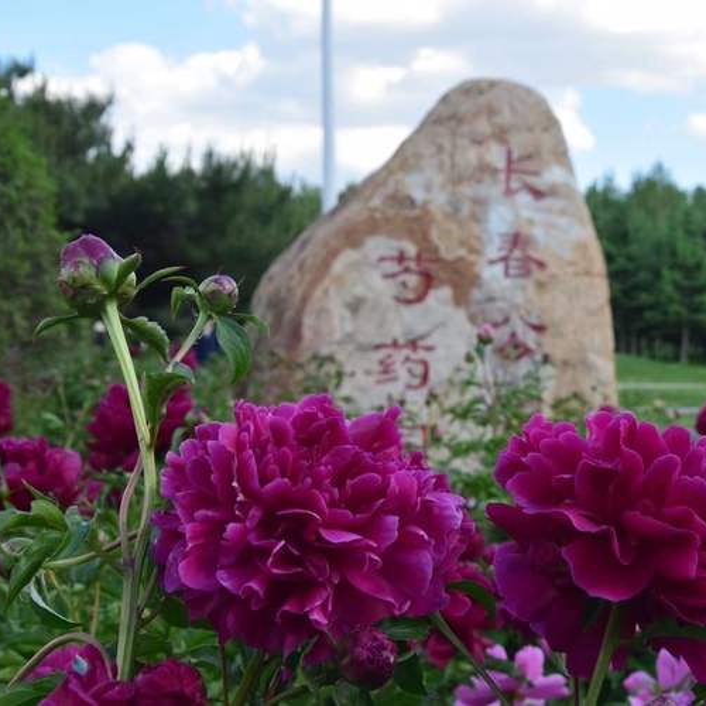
Planning a pinch grasp: is the magenta peony flower at [305, 525] narrower than the 180 mm finger gap?
Yes.
Find the depth of the magenta peony flower at [305, 525]. Measure in mm.
Close to 701 mm.
